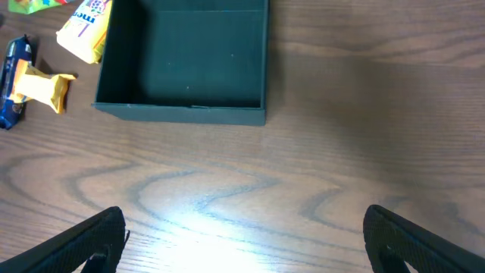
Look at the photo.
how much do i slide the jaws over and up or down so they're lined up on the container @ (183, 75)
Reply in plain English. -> Correction is 0.087 meters left and 0.001 meters up.
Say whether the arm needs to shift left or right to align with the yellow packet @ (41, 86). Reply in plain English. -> I'm going with left.
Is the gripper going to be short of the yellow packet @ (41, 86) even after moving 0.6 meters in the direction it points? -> No.
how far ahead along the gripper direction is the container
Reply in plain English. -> 0.294 meters in the pointing direction.
